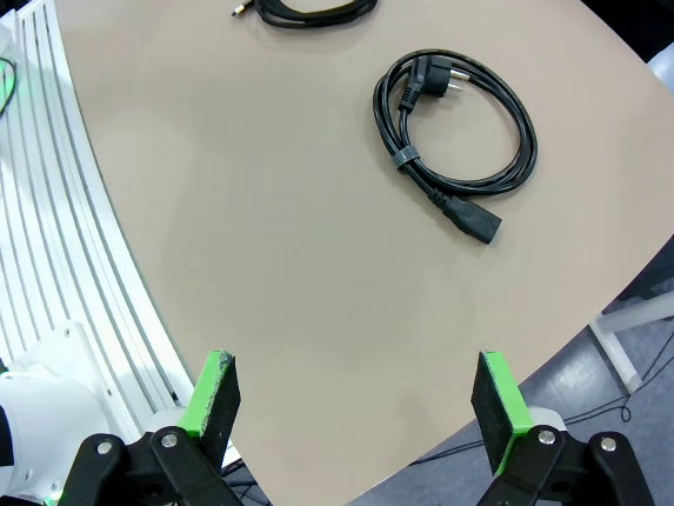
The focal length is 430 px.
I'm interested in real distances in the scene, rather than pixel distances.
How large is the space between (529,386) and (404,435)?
1.013m

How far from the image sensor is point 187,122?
36.7 centimetres

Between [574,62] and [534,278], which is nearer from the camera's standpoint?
[534,278]

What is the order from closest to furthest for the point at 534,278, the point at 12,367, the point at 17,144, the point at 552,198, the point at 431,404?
the point at 431,404 < the point at 534,278 < the point at 552,198 < the point at 12,367 < the point at 17,144

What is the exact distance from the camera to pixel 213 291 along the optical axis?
0.319 metres

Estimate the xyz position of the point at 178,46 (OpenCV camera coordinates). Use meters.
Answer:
(-0.172, -0.223, 0.400)

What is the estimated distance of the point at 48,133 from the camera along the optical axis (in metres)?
0.554

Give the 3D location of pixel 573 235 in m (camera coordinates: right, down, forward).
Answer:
(0.202, -0.015, 0.325)

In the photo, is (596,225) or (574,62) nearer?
(596,225)

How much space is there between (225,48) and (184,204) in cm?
17.8

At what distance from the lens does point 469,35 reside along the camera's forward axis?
39.3cm

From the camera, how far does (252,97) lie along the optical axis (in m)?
0.373

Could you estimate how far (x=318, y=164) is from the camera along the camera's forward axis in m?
0.349

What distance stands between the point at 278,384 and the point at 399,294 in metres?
0.111

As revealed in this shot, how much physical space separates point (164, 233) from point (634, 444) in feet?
4.765

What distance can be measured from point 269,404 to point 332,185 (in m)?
0.178

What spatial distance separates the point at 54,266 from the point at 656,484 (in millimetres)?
1721

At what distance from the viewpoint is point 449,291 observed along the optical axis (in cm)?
31.5

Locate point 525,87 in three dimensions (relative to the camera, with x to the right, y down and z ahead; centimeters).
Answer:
(18.6, -16.5, 37.2)

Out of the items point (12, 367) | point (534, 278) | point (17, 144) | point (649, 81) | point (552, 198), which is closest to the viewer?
point (534, 278)

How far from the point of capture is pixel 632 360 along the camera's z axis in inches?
43.77

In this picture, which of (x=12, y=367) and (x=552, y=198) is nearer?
(x=552, y=198)

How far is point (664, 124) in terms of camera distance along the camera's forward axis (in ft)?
1.186
